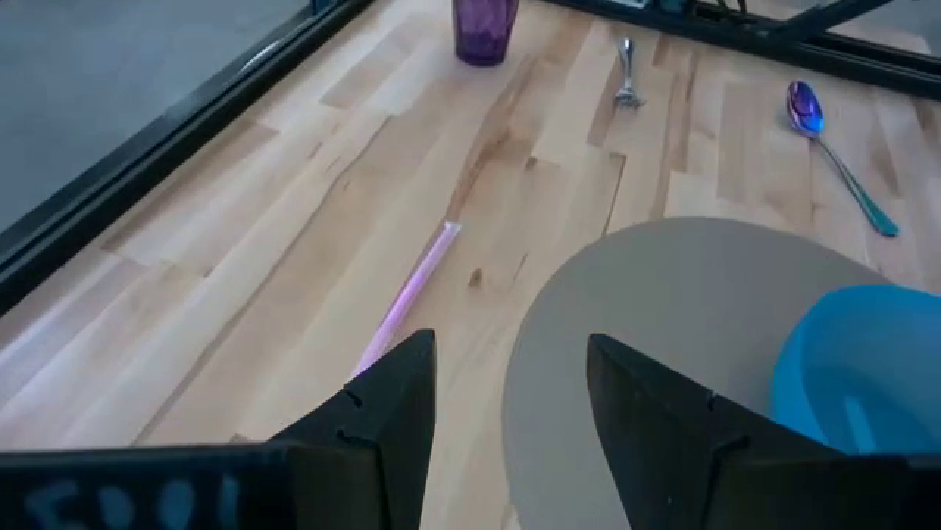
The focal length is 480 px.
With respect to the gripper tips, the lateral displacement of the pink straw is 5cm left.
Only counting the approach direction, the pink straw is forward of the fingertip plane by 24cm.
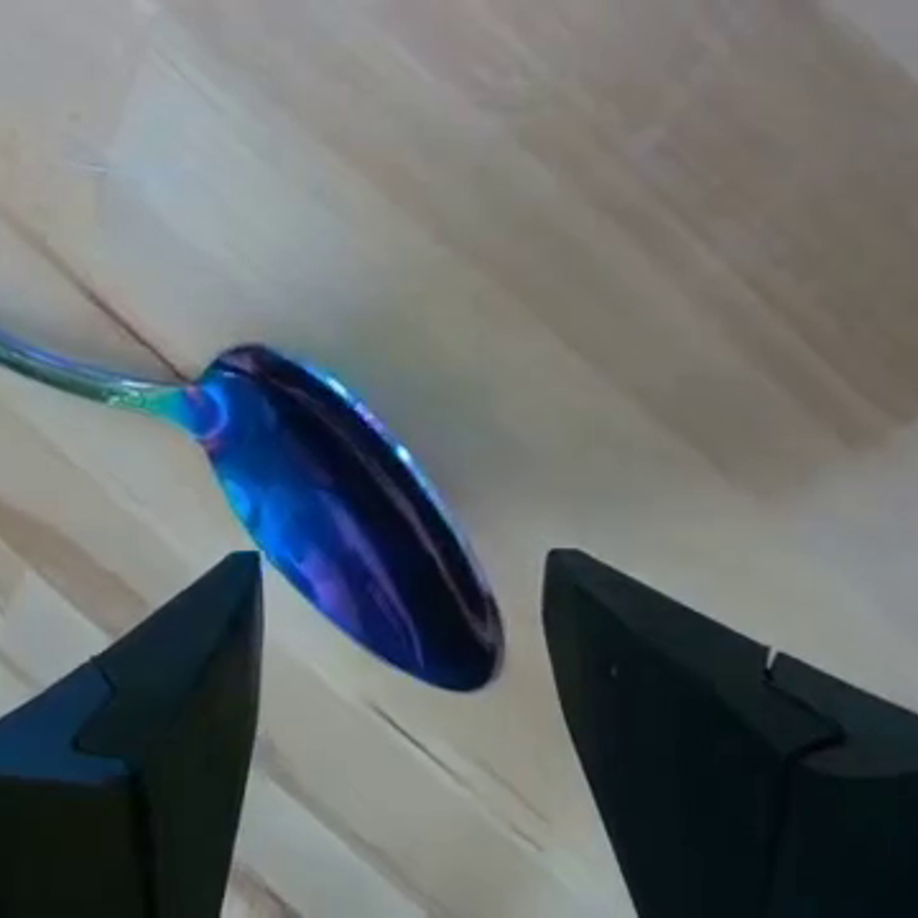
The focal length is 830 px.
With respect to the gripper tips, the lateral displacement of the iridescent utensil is 1cm left.
